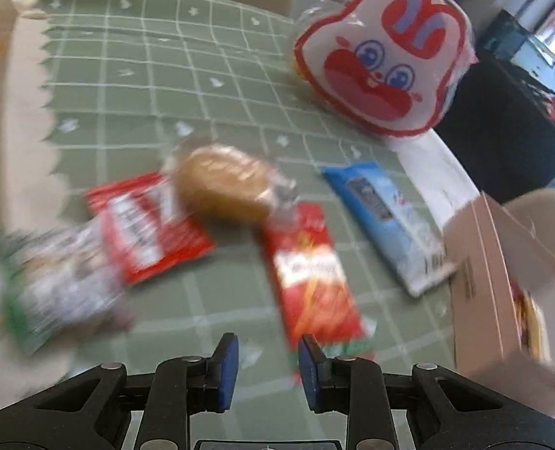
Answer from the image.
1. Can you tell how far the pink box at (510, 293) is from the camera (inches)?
about 10.0 inches
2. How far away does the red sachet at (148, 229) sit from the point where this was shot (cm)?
about 22.1 centimeters
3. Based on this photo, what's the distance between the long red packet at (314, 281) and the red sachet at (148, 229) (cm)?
about 11.6 centimeters
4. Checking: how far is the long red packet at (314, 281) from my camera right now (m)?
about 0.250 meters
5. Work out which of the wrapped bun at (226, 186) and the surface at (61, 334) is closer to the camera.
the surface at (61, 334)
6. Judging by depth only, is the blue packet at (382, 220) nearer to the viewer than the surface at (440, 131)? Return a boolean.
true
